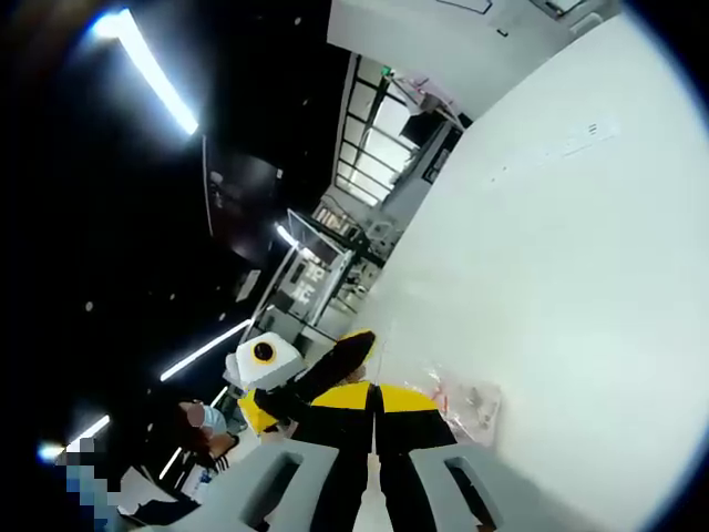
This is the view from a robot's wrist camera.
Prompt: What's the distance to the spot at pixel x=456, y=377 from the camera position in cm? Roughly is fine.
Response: The spot at pixel x=456, y=377 is at a depth of 24 centimeters.

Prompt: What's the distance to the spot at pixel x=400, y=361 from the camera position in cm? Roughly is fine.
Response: The spot at pixel x=400, y=361 is at a depth of 38 centimeters.

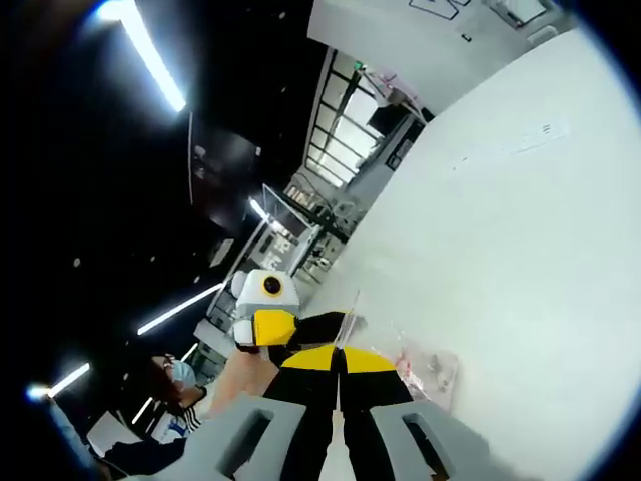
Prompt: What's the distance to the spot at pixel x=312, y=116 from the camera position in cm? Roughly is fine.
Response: The spot at pixel x=312, y=116 is at a depth of 396 centimeters.

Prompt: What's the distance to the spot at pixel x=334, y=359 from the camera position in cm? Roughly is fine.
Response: The spot at pixel x=334, y=359 is at a depth of 10 centimeters.

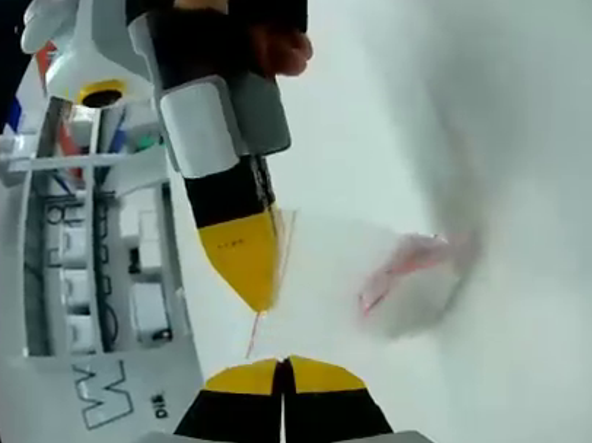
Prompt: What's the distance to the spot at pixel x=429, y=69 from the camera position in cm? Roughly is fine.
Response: The spot at pixel x=429, y=69 is at a depth of 17 centimeters.

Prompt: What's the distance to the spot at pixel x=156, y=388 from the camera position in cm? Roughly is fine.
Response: The spot at pixel x=156, y=388 is at a depth of 215 centimeters.

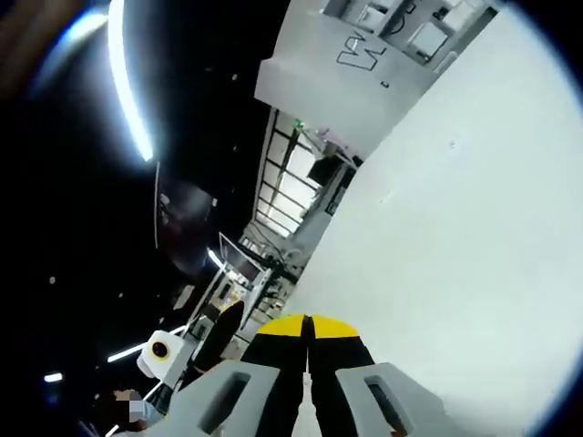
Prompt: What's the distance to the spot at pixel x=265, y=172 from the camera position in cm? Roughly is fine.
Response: The spot at pixel x=265, y=172 is at a depth of 471 centimeters.

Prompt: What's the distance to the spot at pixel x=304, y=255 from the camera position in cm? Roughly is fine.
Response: The spot at pixel x=304, y=255 is at a depth of 340 centimeters.

